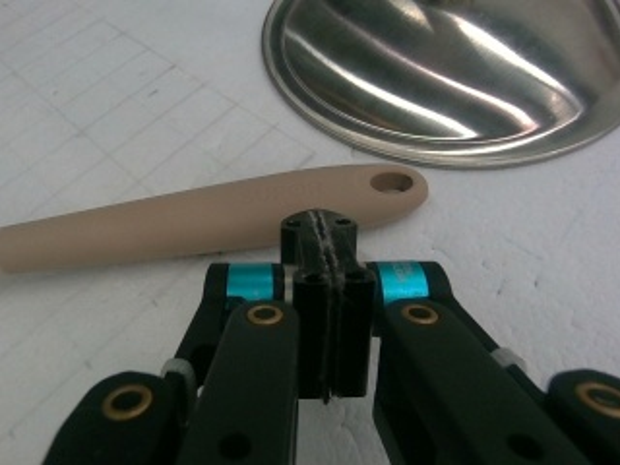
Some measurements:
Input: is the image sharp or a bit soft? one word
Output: Soft
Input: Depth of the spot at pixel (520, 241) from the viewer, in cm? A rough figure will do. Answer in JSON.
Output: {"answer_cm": 13}
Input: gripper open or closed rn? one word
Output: Closed
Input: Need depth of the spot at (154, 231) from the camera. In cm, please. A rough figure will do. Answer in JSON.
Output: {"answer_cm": 10}
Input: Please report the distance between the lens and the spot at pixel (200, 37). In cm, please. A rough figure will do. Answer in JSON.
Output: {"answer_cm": 18}
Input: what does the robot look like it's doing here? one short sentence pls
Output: It seems to be positioning its gripper near a utensil handle, possibly to pick it up.
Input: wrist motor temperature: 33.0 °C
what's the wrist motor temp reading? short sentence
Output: The wrist motor temperature reads 33.0 °C.
